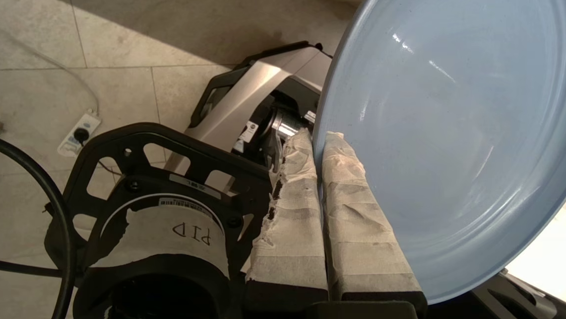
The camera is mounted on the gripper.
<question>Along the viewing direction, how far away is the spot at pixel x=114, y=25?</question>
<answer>94.2 centimeters</answer>
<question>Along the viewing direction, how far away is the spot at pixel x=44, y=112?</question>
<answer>100.3 centimeters</answer>
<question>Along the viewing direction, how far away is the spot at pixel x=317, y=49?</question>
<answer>83.8 centimeters</answer>
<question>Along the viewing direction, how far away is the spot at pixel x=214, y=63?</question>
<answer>103.6 centimeters</answer>
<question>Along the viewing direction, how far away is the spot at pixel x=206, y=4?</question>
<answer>96.5 centimeters</answer>
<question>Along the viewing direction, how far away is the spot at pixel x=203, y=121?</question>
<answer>86.5 centimeters</answer>
